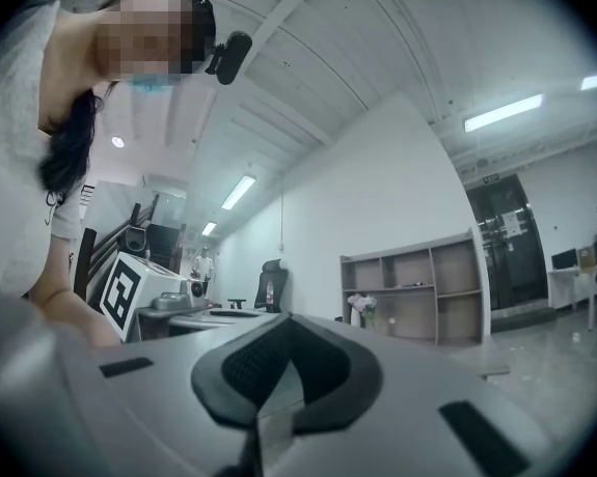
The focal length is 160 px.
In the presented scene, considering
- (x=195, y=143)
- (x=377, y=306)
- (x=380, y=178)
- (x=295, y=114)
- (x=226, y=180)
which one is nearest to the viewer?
(x=377, y=306)

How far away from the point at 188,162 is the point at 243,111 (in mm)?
1457

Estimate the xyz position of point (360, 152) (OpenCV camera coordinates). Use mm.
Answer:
(622, -860, 1393)

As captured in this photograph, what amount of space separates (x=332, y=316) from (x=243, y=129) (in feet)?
7.67

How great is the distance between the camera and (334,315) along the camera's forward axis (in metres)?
1.29

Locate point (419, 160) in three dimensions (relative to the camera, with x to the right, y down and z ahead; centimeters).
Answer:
(93.1, -60.5, 94.8)

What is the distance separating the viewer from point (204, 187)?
2627 millimetres

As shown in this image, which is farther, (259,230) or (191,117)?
(259,230)

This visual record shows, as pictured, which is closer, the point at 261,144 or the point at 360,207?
the point at 360,207

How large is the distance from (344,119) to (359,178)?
894 mm

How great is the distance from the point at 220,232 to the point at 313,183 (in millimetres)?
3768

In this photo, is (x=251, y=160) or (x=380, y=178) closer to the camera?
(x=380, y=178)

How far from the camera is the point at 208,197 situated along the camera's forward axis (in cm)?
293.5

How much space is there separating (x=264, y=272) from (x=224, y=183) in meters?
1.78

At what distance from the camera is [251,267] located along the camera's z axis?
2.71 meters

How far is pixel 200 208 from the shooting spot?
10.847ft

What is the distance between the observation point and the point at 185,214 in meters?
3.28

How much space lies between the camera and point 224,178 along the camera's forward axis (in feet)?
8.22

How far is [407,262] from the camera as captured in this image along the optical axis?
3.044 feet

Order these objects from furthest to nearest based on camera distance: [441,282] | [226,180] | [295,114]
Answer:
[226,180] → [295,114] → [441,282]

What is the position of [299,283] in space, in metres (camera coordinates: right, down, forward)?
(0.011, 0.508, 1.715)

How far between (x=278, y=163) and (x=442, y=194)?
2.15m

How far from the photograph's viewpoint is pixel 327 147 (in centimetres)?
179.3
